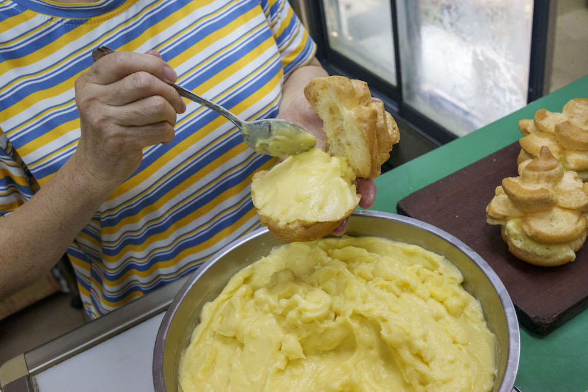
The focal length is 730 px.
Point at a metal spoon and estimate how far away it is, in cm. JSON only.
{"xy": [252, 131], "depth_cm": 58.6}
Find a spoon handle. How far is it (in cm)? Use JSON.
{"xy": [181, 91], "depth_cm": 55.4}
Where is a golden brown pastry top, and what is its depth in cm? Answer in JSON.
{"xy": [353, 123], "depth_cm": 56.3}
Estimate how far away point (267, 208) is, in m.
0.563
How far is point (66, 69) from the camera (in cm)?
62.1
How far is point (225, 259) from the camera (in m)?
0.599
